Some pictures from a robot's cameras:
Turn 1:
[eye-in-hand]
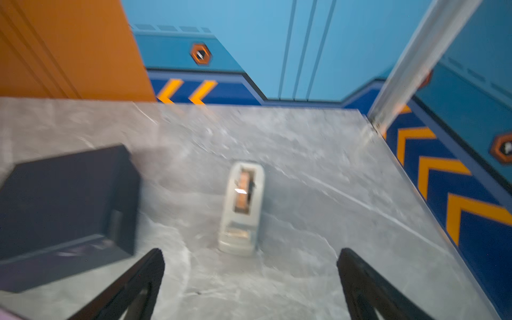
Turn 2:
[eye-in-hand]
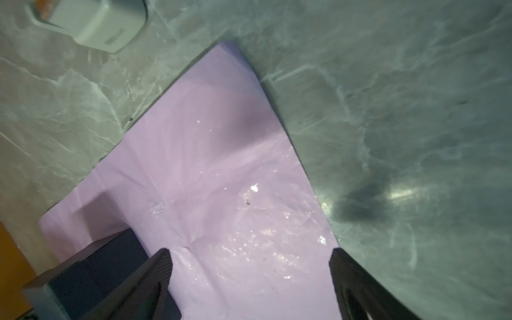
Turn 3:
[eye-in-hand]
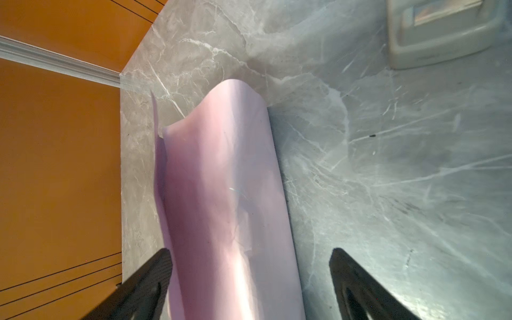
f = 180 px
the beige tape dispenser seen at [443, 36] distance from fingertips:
164 mm
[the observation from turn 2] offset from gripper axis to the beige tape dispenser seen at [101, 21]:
Left 90 mm, up 106 mm
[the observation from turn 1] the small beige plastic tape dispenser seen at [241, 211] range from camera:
248 mm
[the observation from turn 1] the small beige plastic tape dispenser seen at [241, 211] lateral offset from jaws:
Left 10 mm
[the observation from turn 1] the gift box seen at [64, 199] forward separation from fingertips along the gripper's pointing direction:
102 mm
